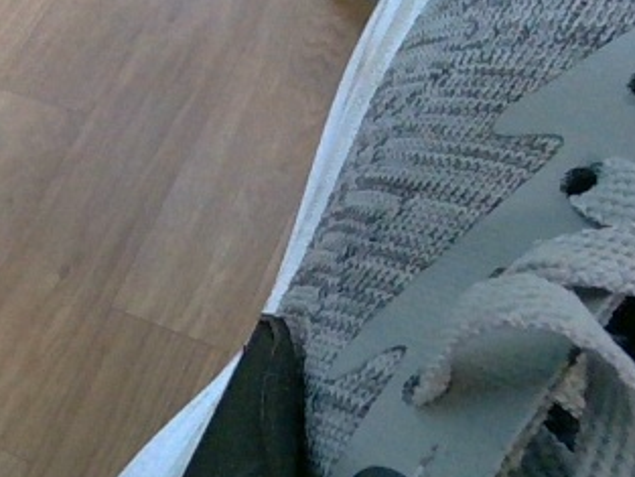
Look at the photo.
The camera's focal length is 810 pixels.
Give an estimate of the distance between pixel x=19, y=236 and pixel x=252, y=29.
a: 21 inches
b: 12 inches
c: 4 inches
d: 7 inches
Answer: b
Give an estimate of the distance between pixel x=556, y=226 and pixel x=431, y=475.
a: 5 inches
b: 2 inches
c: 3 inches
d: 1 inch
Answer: d
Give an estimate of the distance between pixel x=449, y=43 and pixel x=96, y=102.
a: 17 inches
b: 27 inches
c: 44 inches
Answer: b
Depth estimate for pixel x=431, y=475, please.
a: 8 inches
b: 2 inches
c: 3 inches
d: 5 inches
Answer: c
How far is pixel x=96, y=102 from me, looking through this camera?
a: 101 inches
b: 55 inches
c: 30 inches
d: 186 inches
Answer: c
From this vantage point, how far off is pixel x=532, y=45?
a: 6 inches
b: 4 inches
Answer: b
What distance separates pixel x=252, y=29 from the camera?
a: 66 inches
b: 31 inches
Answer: b
